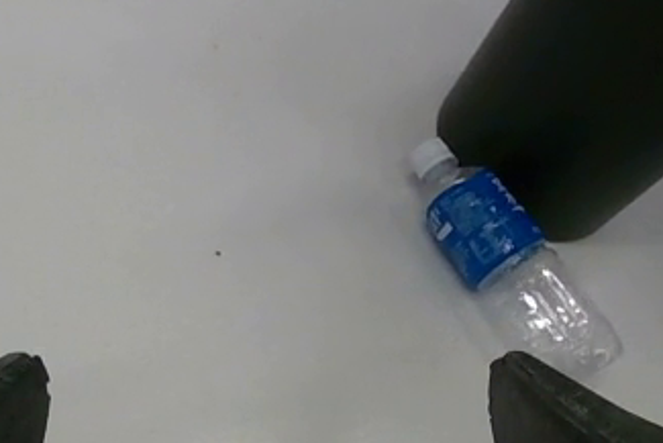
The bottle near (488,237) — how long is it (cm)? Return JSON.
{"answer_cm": 21}
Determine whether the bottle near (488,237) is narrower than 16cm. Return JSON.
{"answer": true}
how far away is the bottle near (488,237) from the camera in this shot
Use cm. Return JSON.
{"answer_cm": 56}
